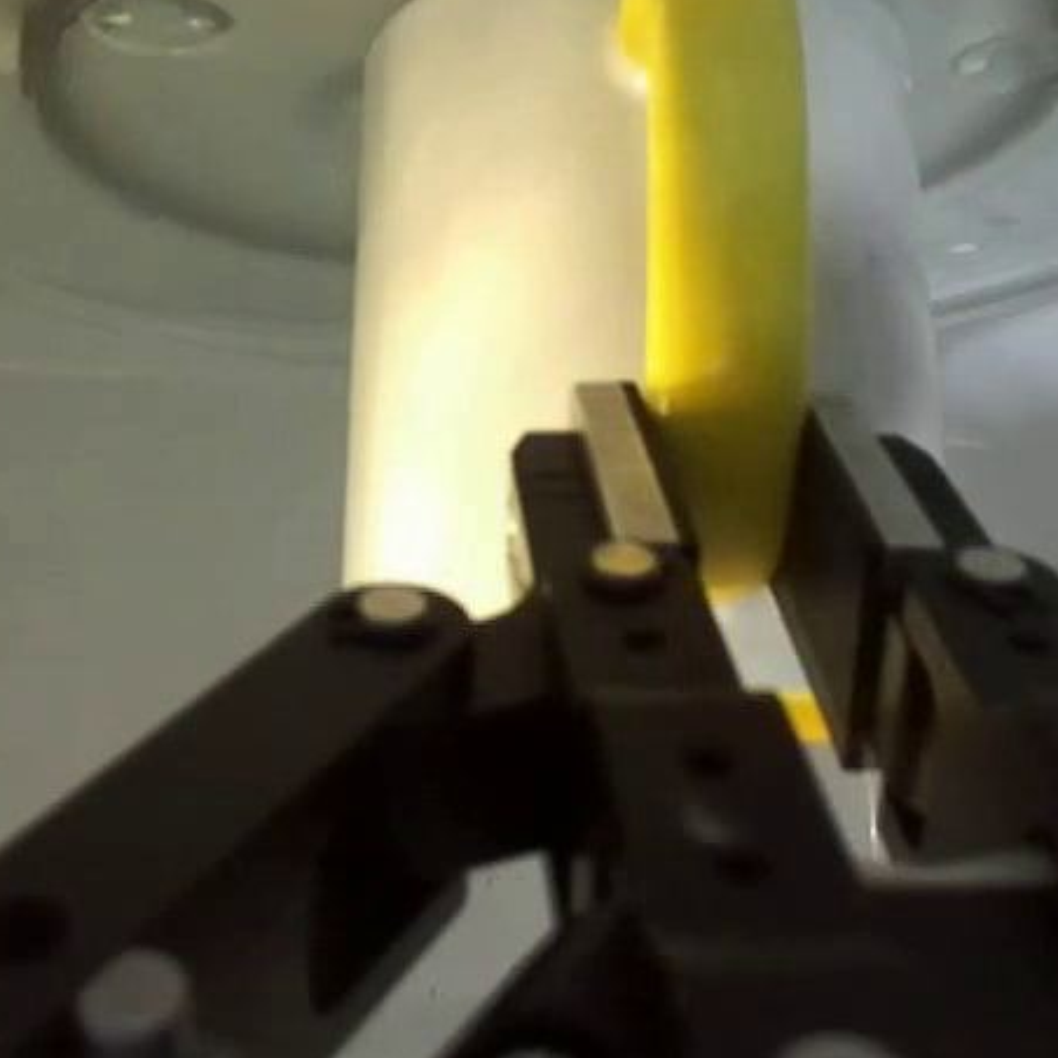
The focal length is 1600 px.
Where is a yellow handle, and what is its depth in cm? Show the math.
Location: (719, 204)
Edges: (647, 263), (811, 252)
Span in pixels = sqrt((811 - 647)^2 + (263 - 252)^2) = 164 px
Actual span ≈ 1.6 cm
Depth = focal length * actual span / span in pixels = 1600 * 1.6 / 164 = 15.6 cm
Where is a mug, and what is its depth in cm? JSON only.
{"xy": [492, 279], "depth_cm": 18.9}
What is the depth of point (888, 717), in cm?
13.5
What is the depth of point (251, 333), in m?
0.388
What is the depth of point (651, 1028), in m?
0.079
